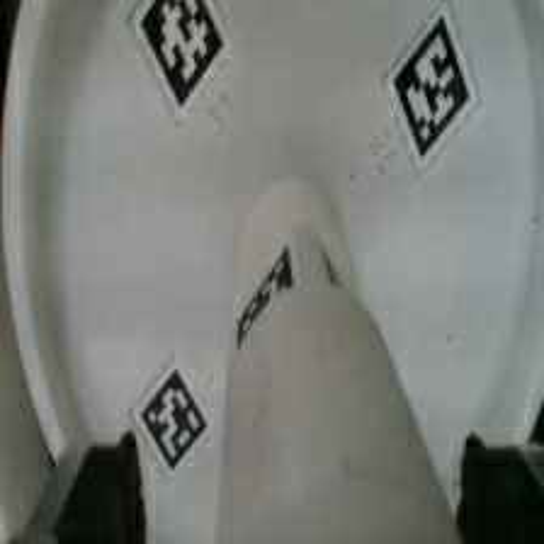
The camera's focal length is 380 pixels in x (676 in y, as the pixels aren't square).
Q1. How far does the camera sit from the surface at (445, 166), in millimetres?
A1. 142

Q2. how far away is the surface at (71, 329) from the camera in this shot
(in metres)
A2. 0.151

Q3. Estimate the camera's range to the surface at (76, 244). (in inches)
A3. 5.7

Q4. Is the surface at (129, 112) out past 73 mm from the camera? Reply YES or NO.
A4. YES.

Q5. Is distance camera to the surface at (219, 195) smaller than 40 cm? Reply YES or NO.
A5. YES.

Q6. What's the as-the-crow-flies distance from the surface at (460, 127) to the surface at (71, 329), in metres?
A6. 0.153

